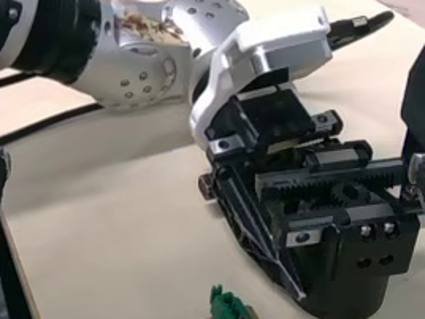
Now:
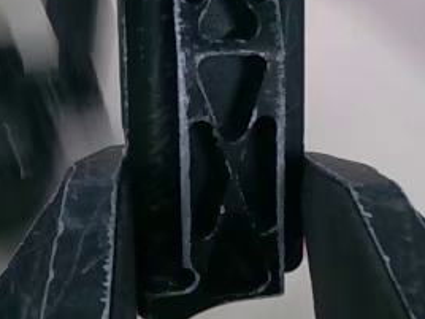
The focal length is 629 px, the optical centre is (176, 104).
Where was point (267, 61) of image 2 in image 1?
moved
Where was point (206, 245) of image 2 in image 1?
moved
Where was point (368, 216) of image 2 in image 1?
on the gripper
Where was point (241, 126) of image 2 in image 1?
moved
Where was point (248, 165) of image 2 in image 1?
moved
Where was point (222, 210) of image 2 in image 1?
moved
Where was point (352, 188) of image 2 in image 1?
on the gripper
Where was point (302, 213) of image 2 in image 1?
on the gripper
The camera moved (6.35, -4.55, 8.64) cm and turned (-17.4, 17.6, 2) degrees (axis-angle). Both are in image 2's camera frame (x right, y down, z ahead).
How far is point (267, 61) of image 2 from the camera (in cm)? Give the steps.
Match in image 1: it moved, so can't triangulate
Depth by eye: about 8.6 cm
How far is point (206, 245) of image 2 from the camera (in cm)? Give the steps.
Match in image 1: it moved, so can't triangulate
Depth by eye: about 8.5 cm
